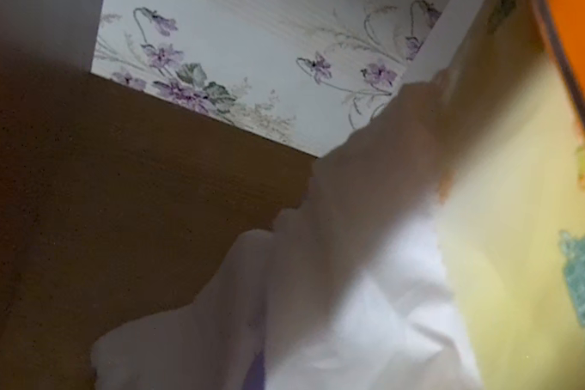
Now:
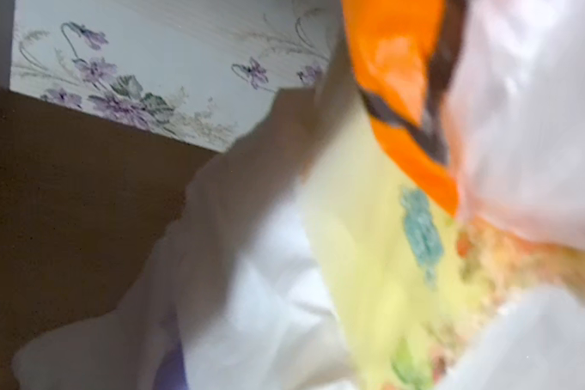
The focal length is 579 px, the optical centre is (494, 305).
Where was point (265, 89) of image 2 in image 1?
[328, 85]
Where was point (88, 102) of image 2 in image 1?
[152, 87]
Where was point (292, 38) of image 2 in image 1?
[360, 34]
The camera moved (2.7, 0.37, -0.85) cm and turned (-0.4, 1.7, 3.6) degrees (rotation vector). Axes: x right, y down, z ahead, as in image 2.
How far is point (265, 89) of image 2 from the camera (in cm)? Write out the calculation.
Same point in image 1: (328, 85)
Lens distortion: small, but non-square pixels can throw off triangulation
Depth by eye ≈ 47.2 cm
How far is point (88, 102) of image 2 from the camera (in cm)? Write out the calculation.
Same point in image 1: (152, 87)
Lens distortion: small, but non-square pixels can throw off triangulation
Depth by eye ≈ 45.9 cm
